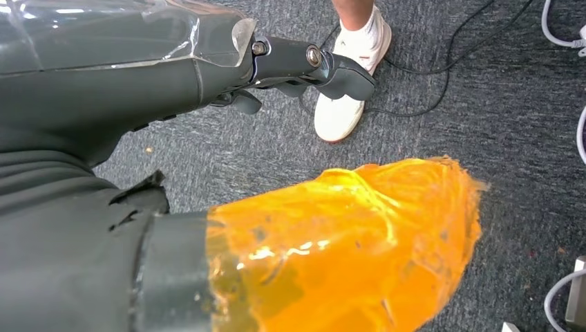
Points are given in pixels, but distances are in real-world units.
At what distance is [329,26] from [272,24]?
0.154 meters

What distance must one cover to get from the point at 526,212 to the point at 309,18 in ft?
2.008

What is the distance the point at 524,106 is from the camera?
1.747 ft

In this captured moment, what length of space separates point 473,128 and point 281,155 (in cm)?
40.3

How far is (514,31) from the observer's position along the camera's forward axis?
0.544 meters

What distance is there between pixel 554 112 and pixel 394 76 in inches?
11.18

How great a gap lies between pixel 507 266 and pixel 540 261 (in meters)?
0.049

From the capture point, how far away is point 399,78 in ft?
2.041

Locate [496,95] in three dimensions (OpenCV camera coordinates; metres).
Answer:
(0.378, -0.128, 0.550)

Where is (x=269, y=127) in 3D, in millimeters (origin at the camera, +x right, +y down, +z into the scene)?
(-58, -88, 734)

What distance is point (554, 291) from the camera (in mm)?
491

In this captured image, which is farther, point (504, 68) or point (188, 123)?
point (188, 123)

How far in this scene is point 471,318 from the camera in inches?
21.32

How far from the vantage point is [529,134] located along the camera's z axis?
0.526m

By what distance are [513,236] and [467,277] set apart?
0.108 m

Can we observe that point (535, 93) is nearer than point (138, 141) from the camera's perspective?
Yes

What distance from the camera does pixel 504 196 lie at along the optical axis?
0.536 meters

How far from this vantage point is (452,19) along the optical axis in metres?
0.588

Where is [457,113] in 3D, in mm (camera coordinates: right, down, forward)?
(319, -97, 575)

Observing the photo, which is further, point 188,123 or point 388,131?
point 188,123

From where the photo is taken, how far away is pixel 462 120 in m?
0.570
